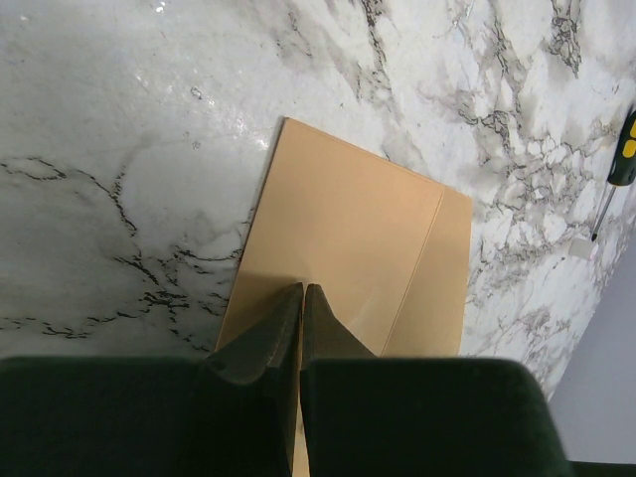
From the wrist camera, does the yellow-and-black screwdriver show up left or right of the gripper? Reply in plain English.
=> I'd say right.
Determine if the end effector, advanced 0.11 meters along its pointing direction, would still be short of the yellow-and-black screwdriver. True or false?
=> True
